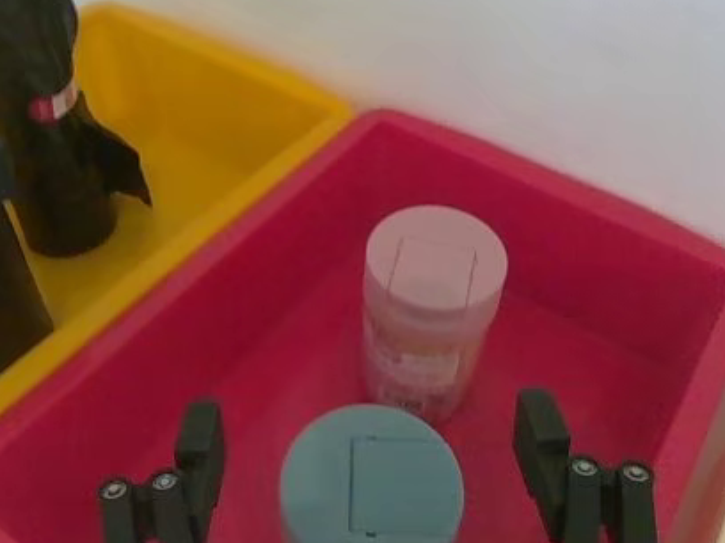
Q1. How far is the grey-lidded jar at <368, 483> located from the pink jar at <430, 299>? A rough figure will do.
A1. 71 mm

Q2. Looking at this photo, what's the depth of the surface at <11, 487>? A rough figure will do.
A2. 213 mm

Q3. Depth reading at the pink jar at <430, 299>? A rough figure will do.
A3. 234 mm

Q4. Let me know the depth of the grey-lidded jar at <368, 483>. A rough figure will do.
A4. 187 mm

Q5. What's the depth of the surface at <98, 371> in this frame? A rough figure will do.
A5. 226 mm

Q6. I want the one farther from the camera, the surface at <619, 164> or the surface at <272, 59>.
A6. the surface at <272, 59>

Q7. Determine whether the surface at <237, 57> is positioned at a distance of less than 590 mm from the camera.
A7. yes

